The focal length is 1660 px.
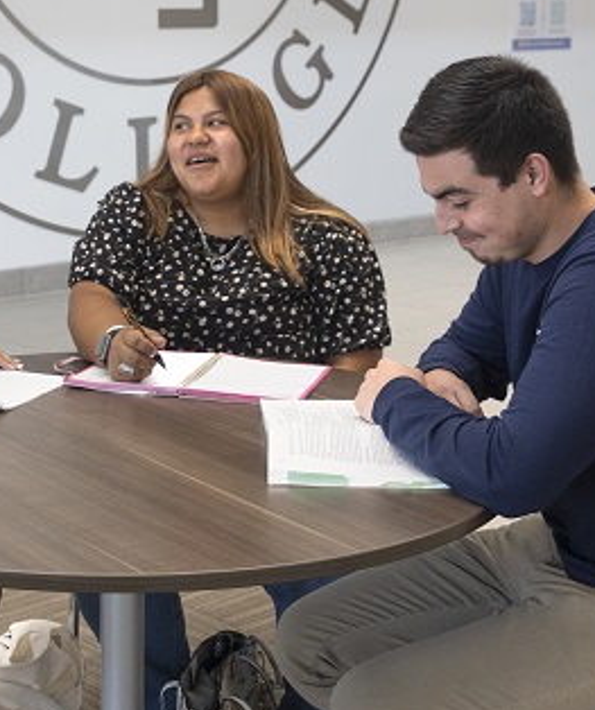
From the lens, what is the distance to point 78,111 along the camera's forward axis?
22.9 ft

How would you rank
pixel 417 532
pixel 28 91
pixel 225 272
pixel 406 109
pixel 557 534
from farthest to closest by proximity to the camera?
pixel 406 109 > pixel 28 91 > pixel 225 272 > pixel 557 534 > pixel 417 532

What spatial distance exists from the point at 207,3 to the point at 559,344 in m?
5.67

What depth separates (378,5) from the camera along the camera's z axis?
813 centimetres

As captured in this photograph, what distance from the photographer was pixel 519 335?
2238 millimetres

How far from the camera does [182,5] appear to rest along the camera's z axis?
7.26 meters

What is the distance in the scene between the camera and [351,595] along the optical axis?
2.36 metres

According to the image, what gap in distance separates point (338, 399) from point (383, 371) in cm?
21

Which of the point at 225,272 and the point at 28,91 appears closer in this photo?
the point at 225,272

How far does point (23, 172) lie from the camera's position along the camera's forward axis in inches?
270

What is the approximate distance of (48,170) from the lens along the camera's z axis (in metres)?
6.95

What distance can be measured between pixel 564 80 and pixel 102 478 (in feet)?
25.3

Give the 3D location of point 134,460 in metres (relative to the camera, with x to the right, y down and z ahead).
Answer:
(-0.21, 0.14, 2.14)

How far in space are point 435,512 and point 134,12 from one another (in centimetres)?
546

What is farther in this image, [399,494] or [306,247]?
[306,247]

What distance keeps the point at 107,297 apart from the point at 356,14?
5.47 m

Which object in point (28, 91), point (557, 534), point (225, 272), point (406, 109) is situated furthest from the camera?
point (406, 109)

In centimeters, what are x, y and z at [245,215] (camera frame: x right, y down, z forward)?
(-9, -24, 291)

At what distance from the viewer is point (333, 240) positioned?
2896 mm

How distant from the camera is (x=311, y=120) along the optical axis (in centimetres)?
790

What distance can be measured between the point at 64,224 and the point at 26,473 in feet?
16.7

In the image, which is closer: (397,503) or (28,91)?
(397,503)

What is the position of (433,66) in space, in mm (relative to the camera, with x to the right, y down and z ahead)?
(695, -1477, 8506)
